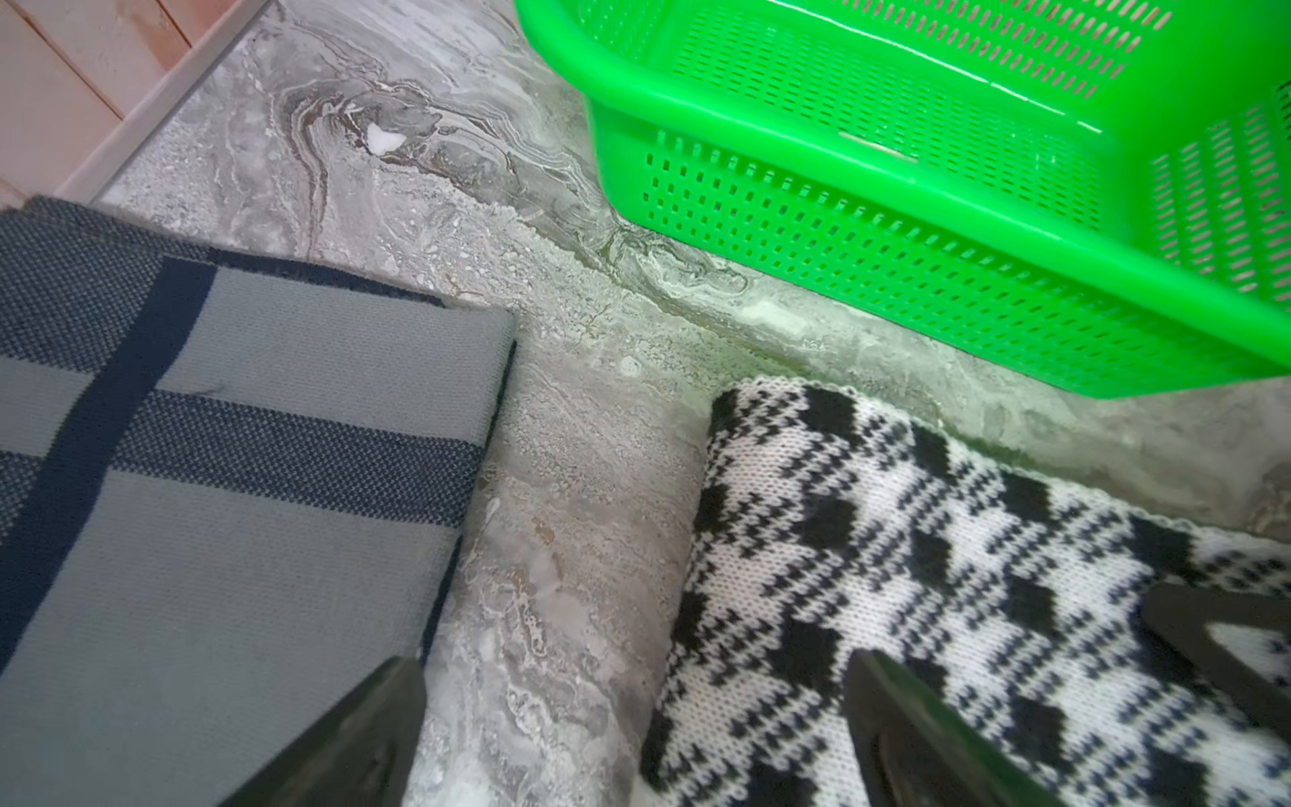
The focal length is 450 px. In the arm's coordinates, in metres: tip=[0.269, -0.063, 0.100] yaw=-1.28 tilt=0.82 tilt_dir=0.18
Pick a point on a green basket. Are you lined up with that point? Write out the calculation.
Green basket: at (1015, 172)
Going straight down, the gripper lands at: (606, 629)
Gap right in the image: about 0.245 m
Gap up in the image: about 0.239 m
Image right, in the arm's axes = (cos(yaw), sin(yaw)) = (cos(-1.28), sin(-1.28)) = (0.287, -0.958)
Image up, in the arm's axes = (-sin(yaw), cos(yaw)) = (0.958, 0.287)
Move = gap right * image right + gap up * image up = 0.245 * (0.287, -0.958) + 0.239 * (0.958, 0.287) = (0.299, -0.166) m
Target = tip + move = (0.269, -0.063) + (0.299, -0.166) = (0.568, -0.229) m
Length of the move = sqrt(0.299^2 + (-0.166)^2) = 0.342 m
Lined up (within 0.02 m)? 0.342 >= 0.02, so no
